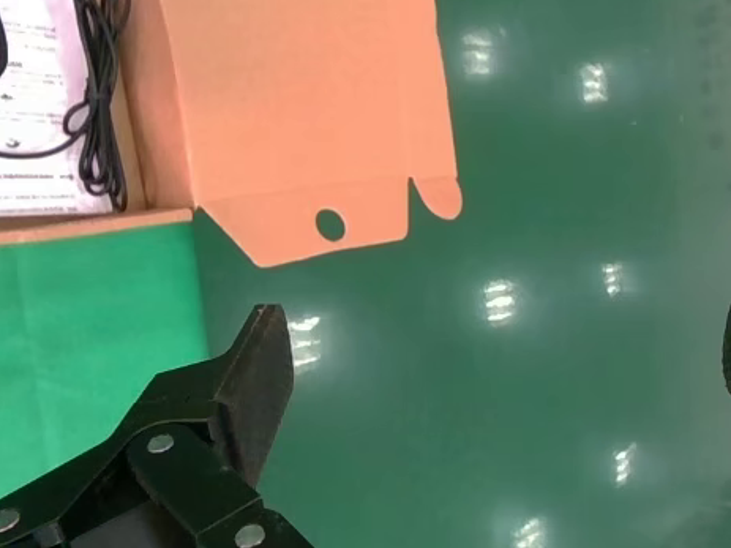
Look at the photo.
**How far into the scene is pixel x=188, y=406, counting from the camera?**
It's roughly 11.3 cm from the lens.

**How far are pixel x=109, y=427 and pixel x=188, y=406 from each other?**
I get 36.9 cm.

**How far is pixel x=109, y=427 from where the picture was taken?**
Approximately 45.1 cm.

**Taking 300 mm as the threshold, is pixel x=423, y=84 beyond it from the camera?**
Yep

